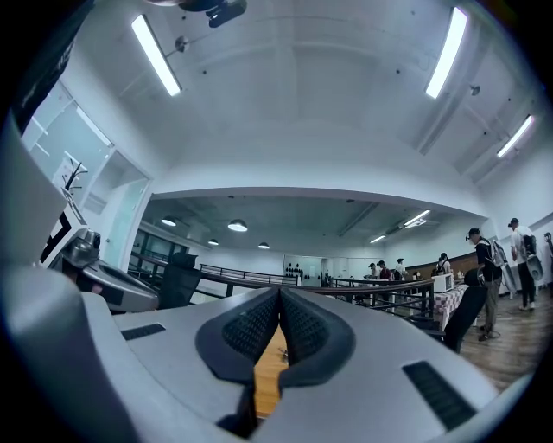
Operator: From where this photo was taken, how far away is the spot at pixel (308, 103)? [meters] Number only.
Robot: 2.07
Operator: What is the distance between the camera and the spot at pixel (334, 156)? [meters] Number only.
Robot: 2.07
Operator: Estimate how far from the lens the spot at pixel (293, 164) is. [meters] Number only.
Robot: 2.06
Operator: I need to know which of the spot at pixel (253, 284) and the spot at pixel (264, 113) is farther from the camera.
Robot: spot at pixel (264, 113)
Operator: Estimate the true distance between the spot at pixel (324, 155) and the spot at pixel (253, 284). [meters] Number only.
Robot: 2.28
